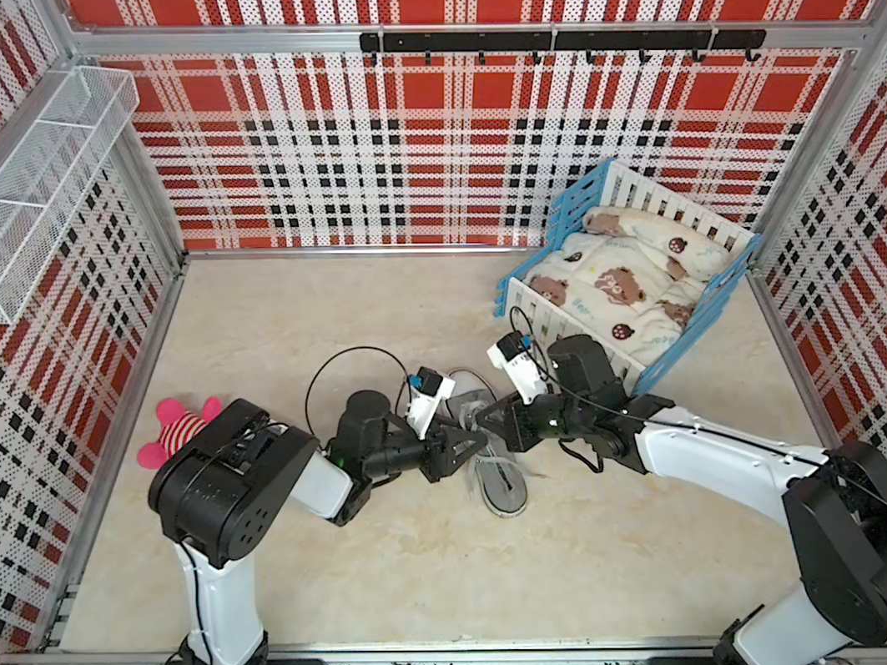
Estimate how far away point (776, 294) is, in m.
1.213
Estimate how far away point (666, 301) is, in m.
1.037
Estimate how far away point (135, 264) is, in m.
1.148
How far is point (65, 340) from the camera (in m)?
0.924
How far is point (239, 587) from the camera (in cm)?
58.9
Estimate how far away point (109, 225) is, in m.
1.057
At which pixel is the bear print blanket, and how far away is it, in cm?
(637, 280), 104.1 cm
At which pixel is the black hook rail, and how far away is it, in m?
(696, 41), 0.903 m
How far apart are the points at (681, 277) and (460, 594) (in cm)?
63.8
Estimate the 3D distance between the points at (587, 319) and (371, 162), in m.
0.490
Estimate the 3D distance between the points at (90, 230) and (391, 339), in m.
0.526
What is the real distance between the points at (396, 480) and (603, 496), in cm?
31.5
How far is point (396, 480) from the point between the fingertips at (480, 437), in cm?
13.7
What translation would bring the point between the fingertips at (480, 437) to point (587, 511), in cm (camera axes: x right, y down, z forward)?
15.8, 10.9, 0.1
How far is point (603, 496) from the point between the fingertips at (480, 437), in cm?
20.9
